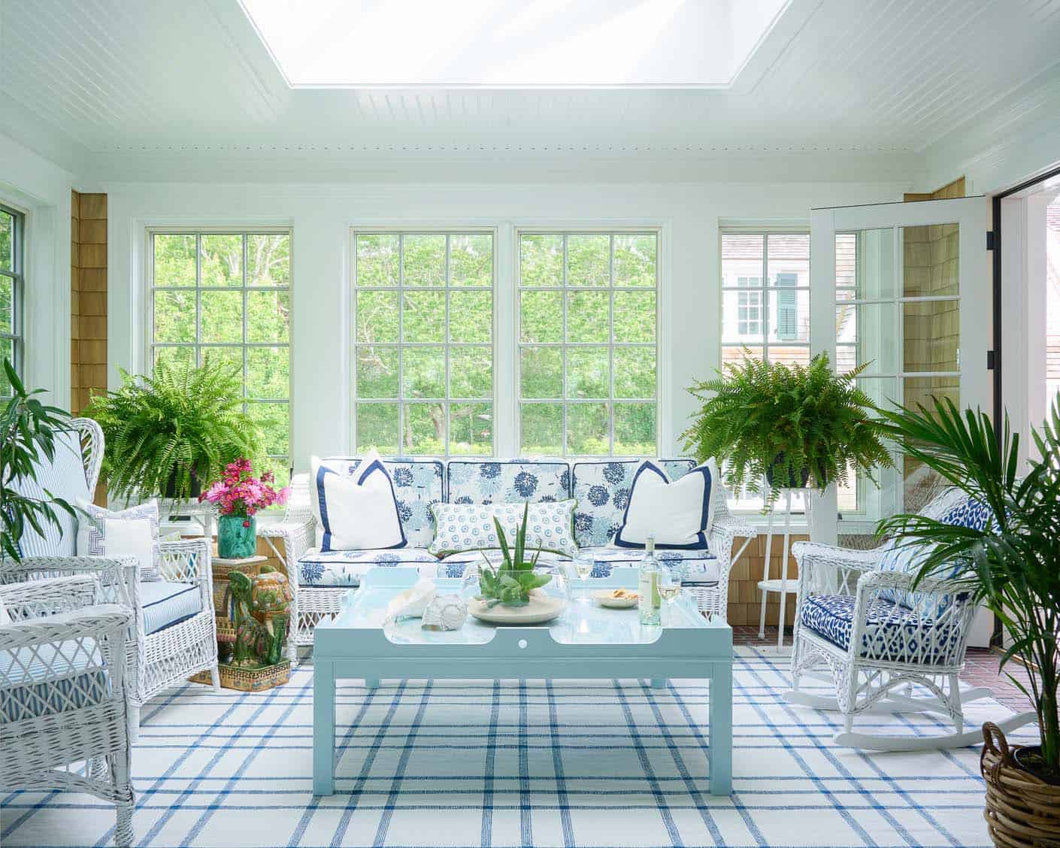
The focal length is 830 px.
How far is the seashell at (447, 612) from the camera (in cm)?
270.7
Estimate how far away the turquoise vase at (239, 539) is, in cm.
412.1
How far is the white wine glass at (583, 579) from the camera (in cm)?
334.8
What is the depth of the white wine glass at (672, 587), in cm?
283.2
